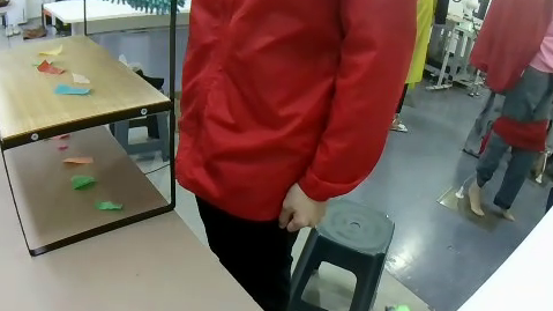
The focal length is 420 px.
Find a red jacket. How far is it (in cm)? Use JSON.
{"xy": [304, 16], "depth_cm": 56.8}
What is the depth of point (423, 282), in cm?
173.0
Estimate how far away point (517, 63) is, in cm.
173.4
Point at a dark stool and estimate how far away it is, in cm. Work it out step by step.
Position in the image: (352, 239)
Edges: (300, 257), (378, 285)
Span in pixels = sqrt((378 - 300)**2 + (285 - 257)**2) = 83 px
True span ~ 27.0 cm
Distance = focal length * true span / span in pixels = 420 * 27.0 / 83 = 136.6 cm
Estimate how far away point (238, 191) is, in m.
0.74
